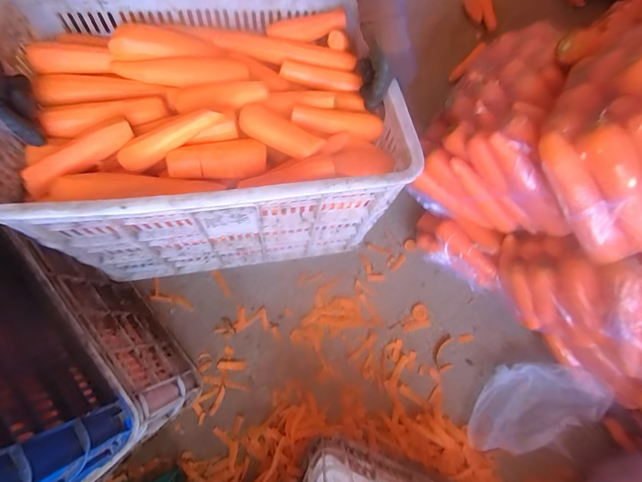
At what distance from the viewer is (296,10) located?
504 mm

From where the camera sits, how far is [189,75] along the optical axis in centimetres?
44.7

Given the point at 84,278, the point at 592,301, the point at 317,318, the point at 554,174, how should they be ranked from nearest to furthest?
the point at 554,174
the point at 592,301
the point at 84,278
the point at 317,318

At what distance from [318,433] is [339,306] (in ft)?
0.908

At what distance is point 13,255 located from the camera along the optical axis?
47.1cm

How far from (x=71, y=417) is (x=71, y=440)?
0.026 m

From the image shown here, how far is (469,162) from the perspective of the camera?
0.483m

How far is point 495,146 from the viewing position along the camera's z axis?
43.8cm

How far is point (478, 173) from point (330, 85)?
0.270 m

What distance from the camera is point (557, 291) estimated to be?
50.7cm

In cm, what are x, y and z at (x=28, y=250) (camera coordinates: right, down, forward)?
(-47.5, 1.6, 50.1)

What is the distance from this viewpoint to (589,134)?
0.365 m

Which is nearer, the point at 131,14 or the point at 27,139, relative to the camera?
the point at 27,139

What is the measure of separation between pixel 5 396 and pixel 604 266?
0.736 m

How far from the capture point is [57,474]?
32.7cm

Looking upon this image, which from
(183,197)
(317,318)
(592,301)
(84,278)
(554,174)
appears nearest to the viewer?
(183,197)

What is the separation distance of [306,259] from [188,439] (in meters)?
0.474

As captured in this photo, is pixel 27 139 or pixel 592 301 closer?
pixel 27 139

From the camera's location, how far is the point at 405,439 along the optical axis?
2.221ft

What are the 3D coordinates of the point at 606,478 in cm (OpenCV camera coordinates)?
(59.1, 49.2, 64.0)

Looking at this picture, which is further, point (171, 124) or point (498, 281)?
point (498, 281)

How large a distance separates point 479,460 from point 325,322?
1.466ft

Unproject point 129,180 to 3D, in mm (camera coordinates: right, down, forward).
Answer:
(-238, -75, 383)
